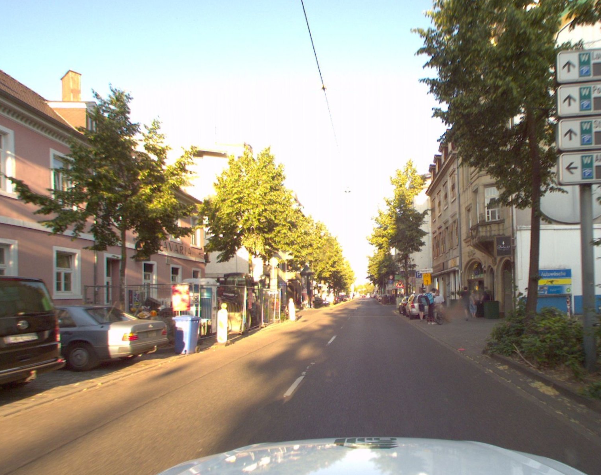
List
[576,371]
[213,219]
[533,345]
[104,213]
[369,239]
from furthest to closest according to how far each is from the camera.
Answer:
[369,239] → [213,219] → [104,213] → [533,345] → [576,371]

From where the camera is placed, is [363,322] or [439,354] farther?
[363,322]

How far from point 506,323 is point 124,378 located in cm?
837

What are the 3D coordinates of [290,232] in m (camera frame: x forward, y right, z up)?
(26.44, -0.42, 0.26)

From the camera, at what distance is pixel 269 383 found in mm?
6587

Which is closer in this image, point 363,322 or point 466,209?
point 363,322

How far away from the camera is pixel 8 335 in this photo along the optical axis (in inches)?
253

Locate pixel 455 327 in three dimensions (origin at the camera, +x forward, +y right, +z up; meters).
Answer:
(15.50, 6.73, -3.80)

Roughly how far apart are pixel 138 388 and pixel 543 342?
7240 mm

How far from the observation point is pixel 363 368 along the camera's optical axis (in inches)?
293

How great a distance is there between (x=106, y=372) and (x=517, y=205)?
1071cm

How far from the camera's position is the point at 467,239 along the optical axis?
82.3 feet

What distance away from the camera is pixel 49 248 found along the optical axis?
16.8 m

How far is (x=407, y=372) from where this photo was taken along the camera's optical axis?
6.97m

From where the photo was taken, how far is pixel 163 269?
25.0 metres

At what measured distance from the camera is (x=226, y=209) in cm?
2341

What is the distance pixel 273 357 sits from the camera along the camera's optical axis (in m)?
9.56

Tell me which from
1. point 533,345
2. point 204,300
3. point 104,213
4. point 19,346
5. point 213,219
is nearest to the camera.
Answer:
point 533,345

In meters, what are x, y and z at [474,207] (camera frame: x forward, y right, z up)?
(21.25, 10.09, 1.78)

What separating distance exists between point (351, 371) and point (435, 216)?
32.9 meters

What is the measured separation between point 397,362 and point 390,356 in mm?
748

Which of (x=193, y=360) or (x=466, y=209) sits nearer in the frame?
(x=193, y=360)

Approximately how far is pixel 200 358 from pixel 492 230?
16106 mm
